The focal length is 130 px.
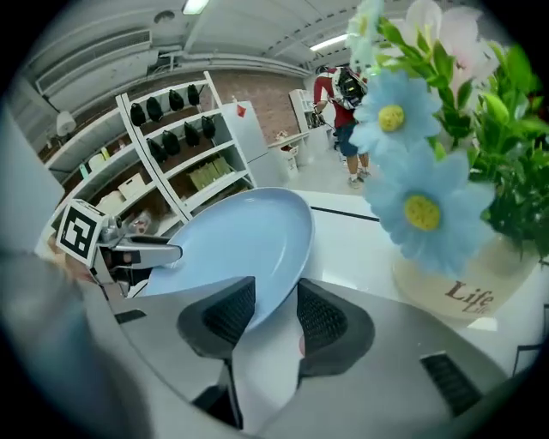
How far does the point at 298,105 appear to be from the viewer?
9.556ft

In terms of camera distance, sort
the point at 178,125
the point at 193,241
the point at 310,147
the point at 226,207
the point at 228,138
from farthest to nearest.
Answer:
the point at 310,147 → the point at 228,138 → the point at 178,125 → the point at 226,207 → the point at 193,241

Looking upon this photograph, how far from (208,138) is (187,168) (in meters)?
0.635

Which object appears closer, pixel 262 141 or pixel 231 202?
pixel 231 202

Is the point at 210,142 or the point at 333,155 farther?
the point at 333,155

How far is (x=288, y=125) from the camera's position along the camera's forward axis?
120.37 inches

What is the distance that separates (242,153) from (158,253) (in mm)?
1697

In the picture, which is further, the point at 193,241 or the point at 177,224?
the point at 177,224

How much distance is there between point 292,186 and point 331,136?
269.8 cm

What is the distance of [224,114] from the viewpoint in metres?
1.279

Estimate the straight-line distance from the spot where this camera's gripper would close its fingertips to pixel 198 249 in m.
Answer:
0.178

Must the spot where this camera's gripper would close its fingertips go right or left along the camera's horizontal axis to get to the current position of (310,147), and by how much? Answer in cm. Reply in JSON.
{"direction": "right", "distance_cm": 85.0}

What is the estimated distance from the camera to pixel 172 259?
15.8 cm

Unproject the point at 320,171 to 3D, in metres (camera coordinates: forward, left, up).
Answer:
(2.407, -0.880, 0.869)

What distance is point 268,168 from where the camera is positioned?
2.019m

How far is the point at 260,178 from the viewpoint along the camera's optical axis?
1.931 m

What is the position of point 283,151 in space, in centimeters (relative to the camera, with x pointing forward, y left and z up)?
(225.4, -14.6, 118.0)

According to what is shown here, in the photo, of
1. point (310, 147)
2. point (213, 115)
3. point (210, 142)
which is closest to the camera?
point (213, 115)

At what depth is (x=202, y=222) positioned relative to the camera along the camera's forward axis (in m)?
0.262

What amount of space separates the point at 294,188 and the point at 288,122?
2.229m

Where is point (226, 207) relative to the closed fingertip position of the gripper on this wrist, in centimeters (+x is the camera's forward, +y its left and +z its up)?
(17.6, 10.3, 7.2)

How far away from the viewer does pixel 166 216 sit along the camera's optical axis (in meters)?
1.359

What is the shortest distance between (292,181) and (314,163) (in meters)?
0.952

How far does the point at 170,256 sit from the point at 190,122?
160.1cm

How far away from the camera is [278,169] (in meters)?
2.528

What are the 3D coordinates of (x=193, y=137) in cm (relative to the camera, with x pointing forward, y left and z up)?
(107.5, 83.3, 78.9)
